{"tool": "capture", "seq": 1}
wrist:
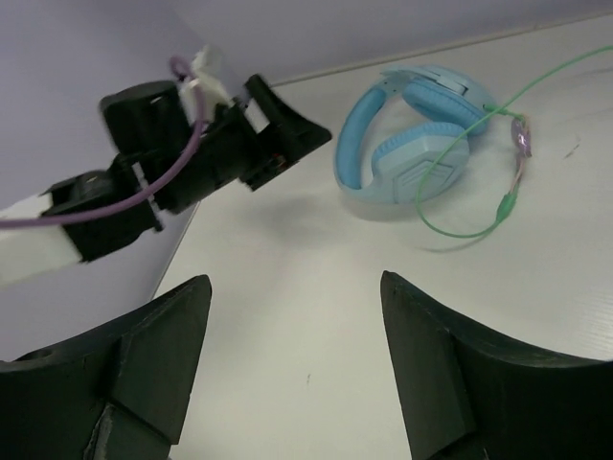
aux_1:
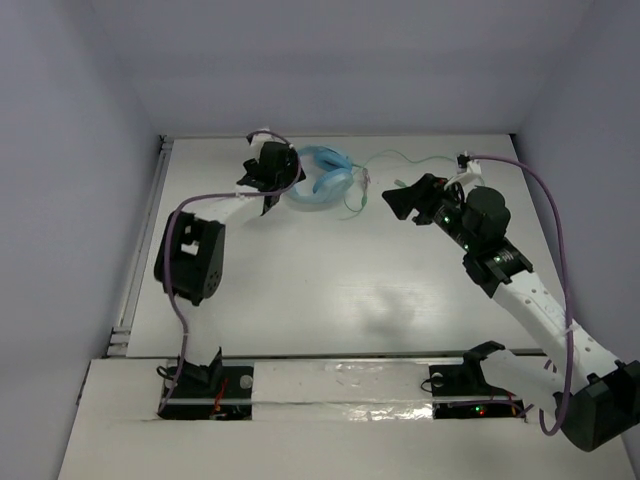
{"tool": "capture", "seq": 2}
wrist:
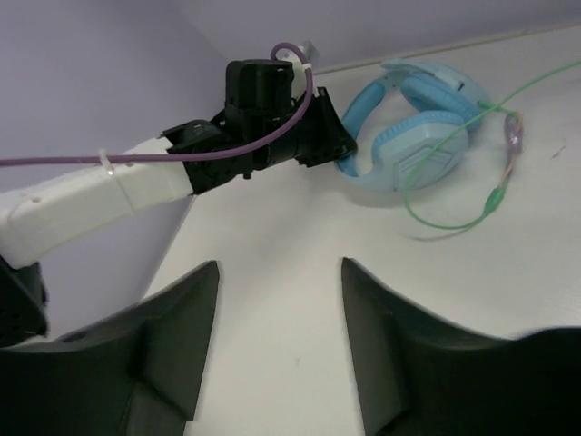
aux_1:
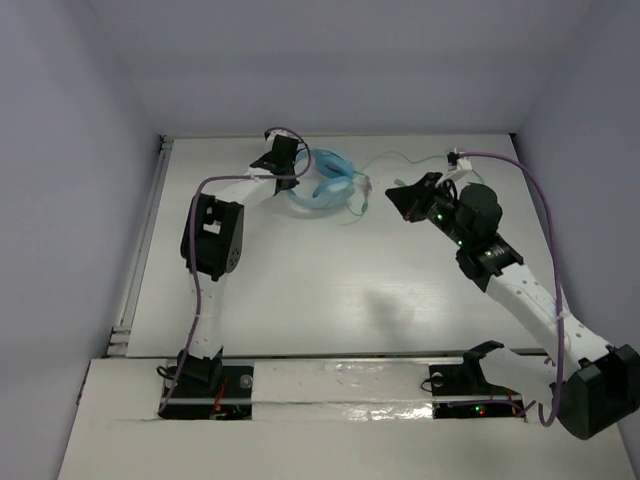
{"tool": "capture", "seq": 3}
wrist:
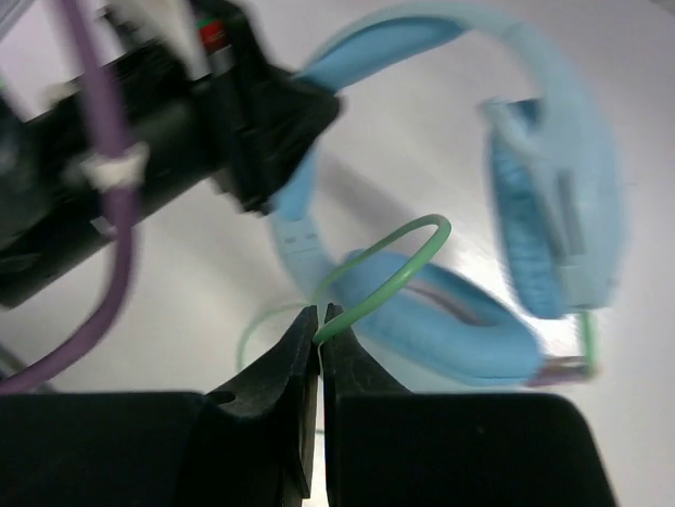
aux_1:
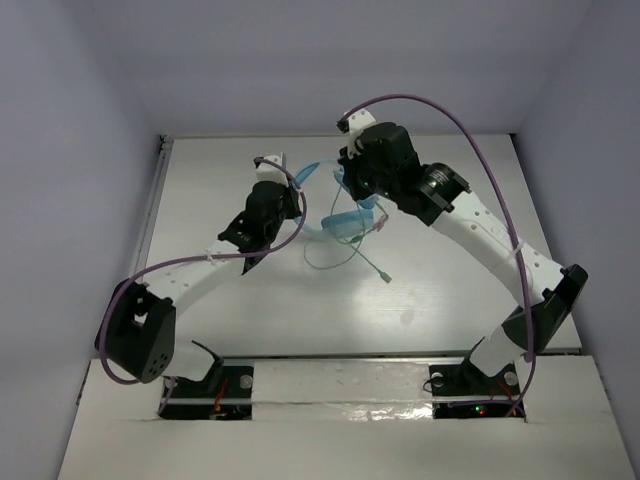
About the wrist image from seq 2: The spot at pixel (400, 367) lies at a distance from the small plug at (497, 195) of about 389 mm.
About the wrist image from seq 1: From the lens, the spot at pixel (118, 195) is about 323 mm away.
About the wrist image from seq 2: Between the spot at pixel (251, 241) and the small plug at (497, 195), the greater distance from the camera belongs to the spot at pixel (251, 241).
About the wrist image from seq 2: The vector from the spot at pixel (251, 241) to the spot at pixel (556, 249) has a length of 424 mm.
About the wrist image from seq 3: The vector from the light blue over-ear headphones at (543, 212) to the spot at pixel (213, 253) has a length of 328 mm.
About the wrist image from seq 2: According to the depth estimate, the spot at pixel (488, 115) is 452 mm from the camera.
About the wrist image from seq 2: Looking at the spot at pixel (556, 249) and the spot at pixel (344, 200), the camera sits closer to the spot at pixel (556, 249).
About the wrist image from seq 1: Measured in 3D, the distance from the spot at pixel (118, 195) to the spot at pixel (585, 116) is 471 mm.
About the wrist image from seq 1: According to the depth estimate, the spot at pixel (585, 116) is 395 mm from the camera.
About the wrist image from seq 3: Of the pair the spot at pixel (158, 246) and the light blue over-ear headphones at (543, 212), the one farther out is the spot at pixel (158, 246).
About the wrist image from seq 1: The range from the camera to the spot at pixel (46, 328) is 693 mm.
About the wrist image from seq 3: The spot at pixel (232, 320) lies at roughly 427 mm from the camera.
